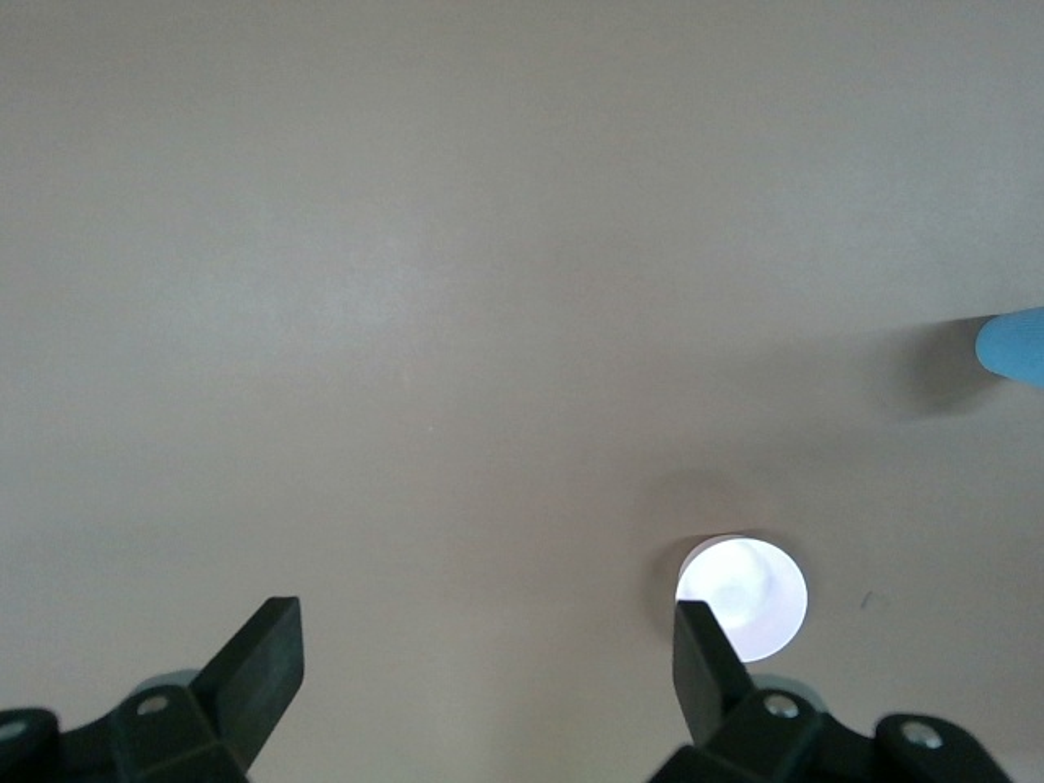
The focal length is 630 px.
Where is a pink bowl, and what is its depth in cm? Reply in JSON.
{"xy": [744, 596], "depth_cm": 60.7}
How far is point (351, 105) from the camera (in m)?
0.571
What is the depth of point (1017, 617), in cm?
60.6
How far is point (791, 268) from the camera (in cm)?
57.3
